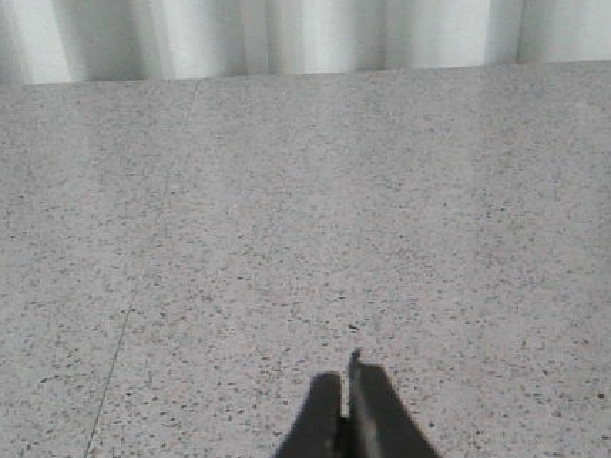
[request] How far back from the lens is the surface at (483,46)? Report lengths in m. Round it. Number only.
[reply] 0.67
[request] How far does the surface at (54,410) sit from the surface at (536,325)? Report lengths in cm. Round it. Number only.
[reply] 25
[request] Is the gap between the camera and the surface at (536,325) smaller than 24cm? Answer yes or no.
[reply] No.
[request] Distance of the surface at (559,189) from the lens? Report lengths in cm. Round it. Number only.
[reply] 48
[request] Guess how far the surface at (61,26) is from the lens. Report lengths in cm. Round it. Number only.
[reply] 65
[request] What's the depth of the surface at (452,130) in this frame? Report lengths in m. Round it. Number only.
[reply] 0.56
